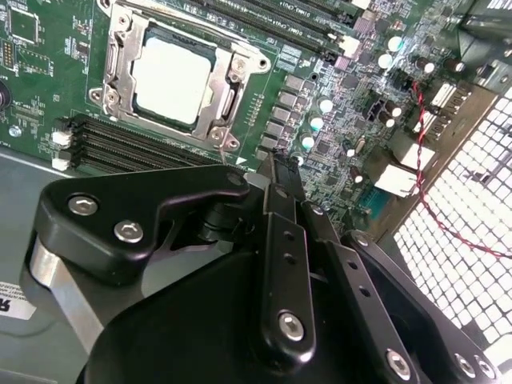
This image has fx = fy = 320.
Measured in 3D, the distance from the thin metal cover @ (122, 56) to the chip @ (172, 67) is 3.0 cm.
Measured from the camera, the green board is 20.5 cm away.
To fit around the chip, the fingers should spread 4.4 cm.
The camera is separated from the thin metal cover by 18.4 cm.
